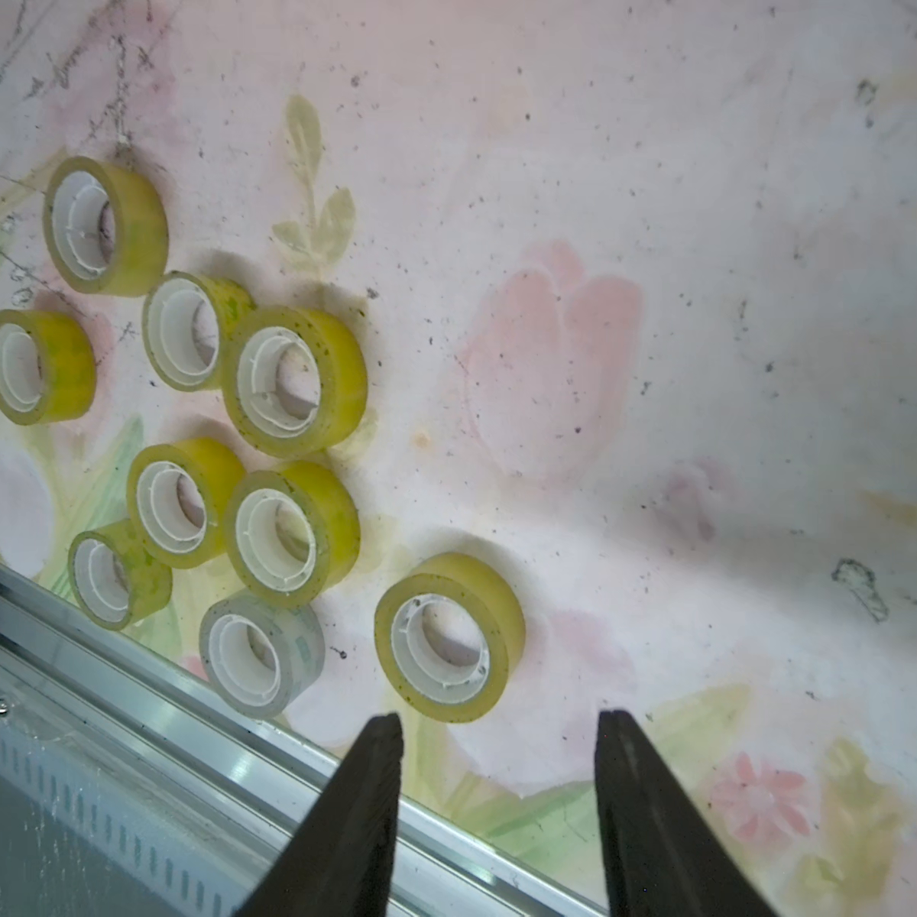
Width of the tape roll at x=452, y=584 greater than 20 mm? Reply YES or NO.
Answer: YES
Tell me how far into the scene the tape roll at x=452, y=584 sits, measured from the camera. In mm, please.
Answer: The picture puts the tape roll at x=452, y=584 at a depth of 161 mm.
